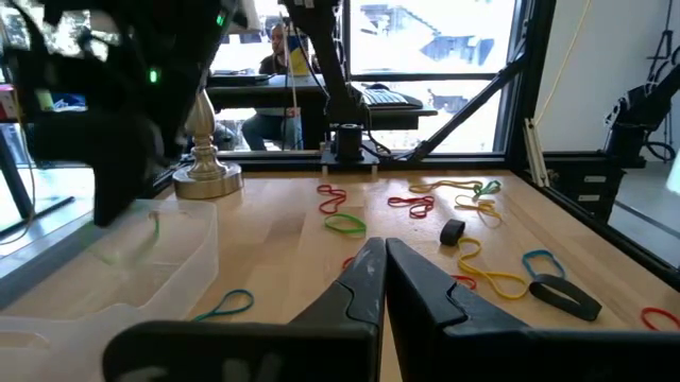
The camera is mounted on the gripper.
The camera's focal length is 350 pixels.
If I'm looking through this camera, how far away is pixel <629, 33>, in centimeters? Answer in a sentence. From the viewpoint of this photo, pixel <629, 33> is 213.5 cm away.
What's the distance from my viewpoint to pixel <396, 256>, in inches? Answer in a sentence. In this image, the depth of pixel <396, 256> is roughly 3.6 in.
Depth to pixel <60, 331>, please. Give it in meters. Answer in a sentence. Pixel <60, 331> appears at a camera distance of 0.217 m.
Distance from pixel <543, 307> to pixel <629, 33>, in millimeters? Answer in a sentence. Measured point to point, pixel <629, 33> and pixel <543, 307> are 2653 mm apart.
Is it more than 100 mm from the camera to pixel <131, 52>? yes
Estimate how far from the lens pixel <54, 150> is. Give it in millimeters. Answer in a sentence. Measured from the camera, pixel <54, 150> is 191 mm away.
